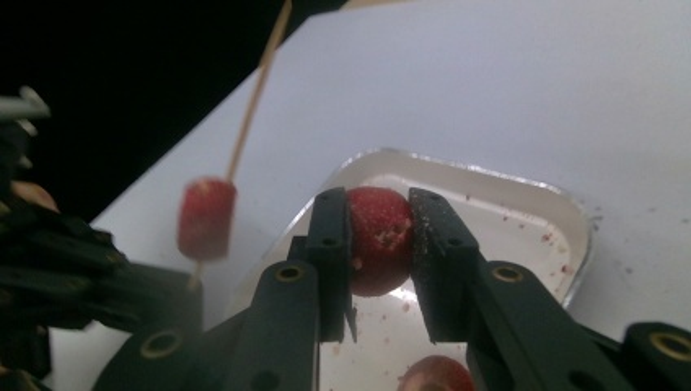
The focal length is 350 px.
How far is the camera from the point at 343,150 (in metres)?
0.281

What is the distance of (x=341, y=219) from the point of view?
3.38 inches

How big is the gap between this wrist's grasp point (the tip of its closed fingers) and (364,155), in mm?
127

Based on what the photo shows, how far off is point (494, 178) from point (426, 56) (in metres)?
0.178

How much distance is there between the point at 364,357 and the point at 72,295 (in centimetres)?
12.6

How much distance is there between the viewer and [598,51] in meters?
0.214

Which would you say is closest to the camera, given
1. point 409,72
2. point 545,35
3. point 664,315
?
point 664,315

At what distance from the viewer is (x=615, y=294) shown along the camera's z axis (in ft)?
0.438

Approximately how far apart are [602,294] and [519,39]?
0.200 meters

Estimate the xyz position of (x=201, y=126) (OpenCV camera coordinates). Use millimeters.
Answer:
(-196, -96, 483)

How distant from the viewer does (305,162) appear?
297 millimetres

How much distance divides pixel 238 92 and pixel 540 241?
445mm

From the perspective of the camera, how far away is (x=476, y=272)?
7.4cm

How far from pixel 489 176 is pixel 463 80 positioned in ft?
0.383

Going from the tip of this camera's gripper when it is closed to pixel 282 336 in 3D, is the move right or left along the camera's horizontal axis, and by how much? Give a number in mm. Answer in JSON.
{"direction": "left", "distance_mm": 18}

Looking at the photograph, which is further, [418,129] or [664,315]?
[418,129]

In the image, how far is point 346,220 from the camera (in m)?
0.089

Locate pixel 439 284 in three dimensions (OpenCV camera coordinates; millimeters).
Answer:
(21, 19, 77)

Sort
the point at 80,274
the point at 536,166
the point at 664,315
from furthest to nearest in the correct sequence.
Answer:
the point at 536,166
the point at 80,274
the point at 664,315

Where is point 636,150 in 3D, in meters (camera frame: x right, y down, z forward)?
(0.137, -0.021, 0.164)

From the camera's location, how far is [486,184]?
0.587 ft

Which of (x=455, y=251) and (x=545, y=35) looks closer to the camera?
(x=455, y=251)

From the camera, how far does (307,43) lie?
480 millimetres

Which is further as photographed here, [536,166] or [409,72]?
[409,72]

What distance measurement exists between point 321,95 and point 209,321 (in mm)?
235

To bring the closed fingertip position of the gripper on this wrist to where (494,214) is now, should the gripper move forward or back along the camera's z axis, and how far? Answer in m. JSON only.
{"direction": "forward", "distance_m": 0.064}

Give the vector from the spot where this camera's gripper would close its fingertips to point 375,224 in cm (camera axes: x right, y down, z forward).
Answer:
(-0.1, -0.1, -2.1)
